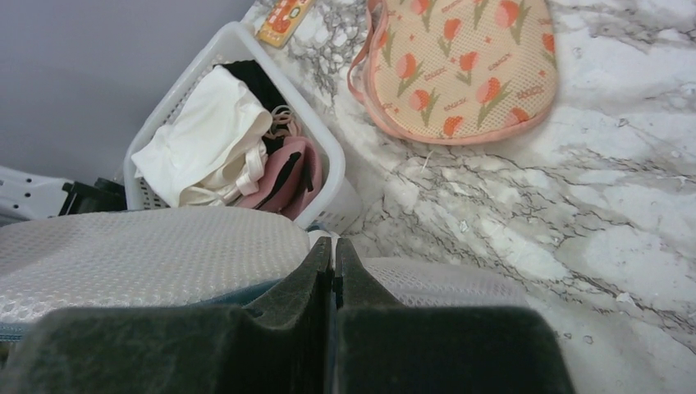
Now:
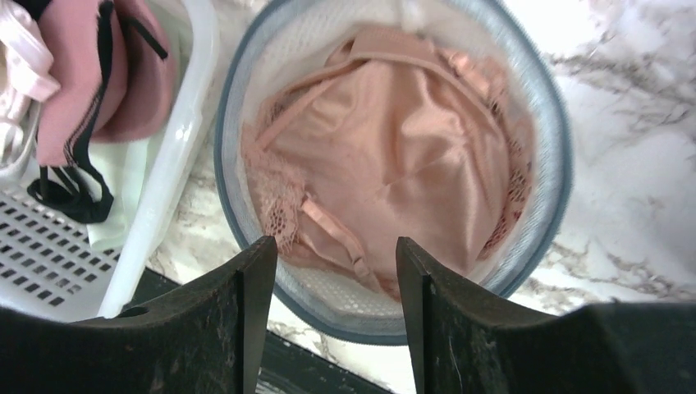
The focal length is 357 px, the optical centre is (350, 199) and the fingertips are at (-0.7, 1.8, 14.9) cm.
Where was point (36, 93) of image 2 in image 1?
[244, 189]
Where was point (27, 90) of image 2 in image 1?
[241, 186]
